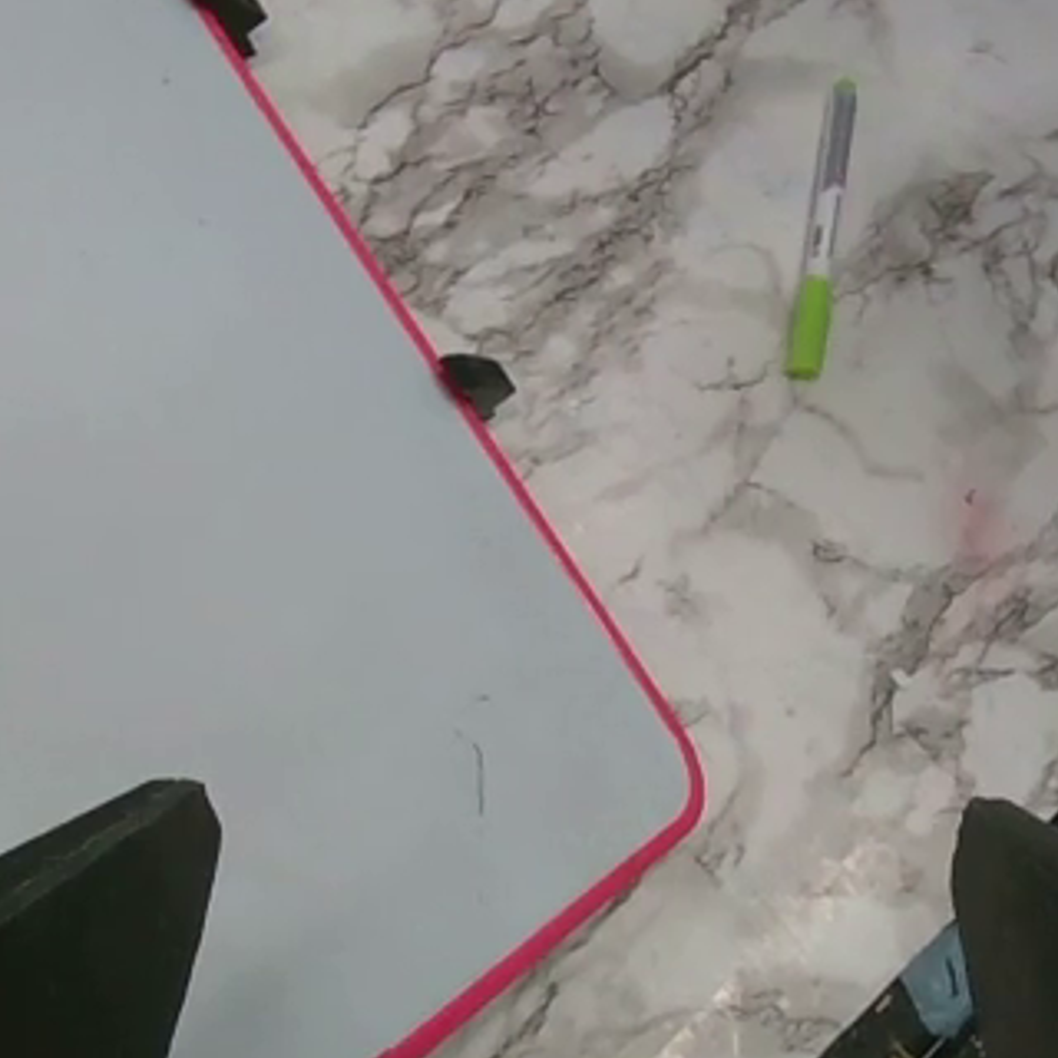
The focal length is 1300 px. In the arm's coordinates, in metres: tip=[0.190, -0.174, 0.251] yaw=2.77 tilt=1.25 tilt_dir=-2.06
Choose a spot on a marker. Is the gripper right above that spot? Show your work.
Marker: pixel (831, 170)
Spot straight below the gripper: (374, 972)
Error right in the picture ≈ 0.172 m
Error up in the picture ≈ 0.328 m
Picture right, in the arm's axes = (cos(yaw), sin(yaw)) = (cos(2.77), sin(2.77)) = (-0.932, 0.363)
Picture up, in the arm's axes = (-sin(yaw), cos(yaw)) = (-0.363, -0.932)
Move = error right × picture right + error up × picture up = 0.172 × (-0.932, 0.363) + 0.328 × (-0.363, -0.932) = (-0.279, -0.243) m
Target = tip + move = (0.190, -0.174) + (-0.279, -0.243) = (-0.089, -0.417) m
Length of the move = √((-0.279)² + (-0.243)²) = 0.370 m
Lined up (within 0.02 m)? 0.370 ≥ 0.02, so no
